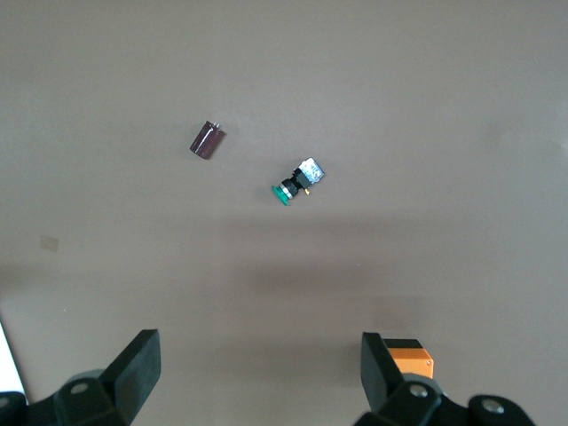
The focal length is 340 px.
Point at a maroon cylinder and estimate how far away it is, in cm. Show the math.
Pixel: (211, 135)
Edges: (198, 154), (217, 125)
Apparent span = √((217 - 198)² + (154 - 125)²) = 35 px
True span ≈ 5.3 cm
Distance from the camera = focal length × true span / apparent span = 340 × 5.3 / 35 = 51.5 cm
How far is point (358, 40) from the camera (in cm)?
51.0
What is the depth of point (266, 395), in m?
0.59
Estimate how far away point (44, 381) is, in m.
0.60
